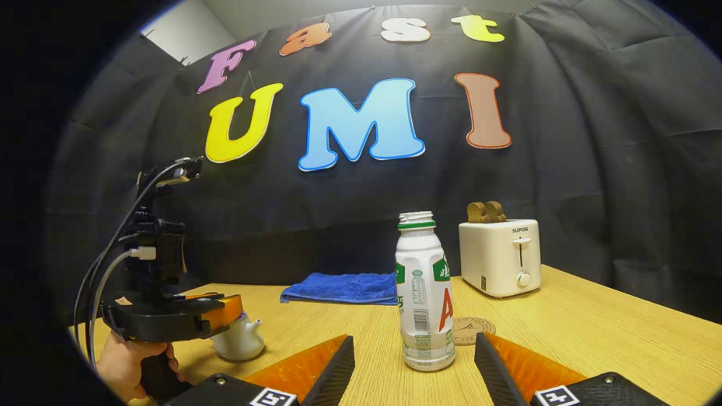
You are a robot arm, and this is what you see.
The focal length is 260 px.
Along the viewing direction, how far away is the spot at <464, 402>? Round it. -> Approximately 5 inches.
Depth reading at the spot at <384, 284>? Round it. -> Approximately 20 inches.
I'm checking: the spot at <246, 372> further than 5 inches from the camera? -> Yep
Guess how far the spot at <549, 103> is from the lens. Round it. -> 22 inches.
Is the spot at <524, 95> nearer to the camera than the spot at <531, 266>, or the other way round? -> Pretty sure it's the spot at <531, 266>.
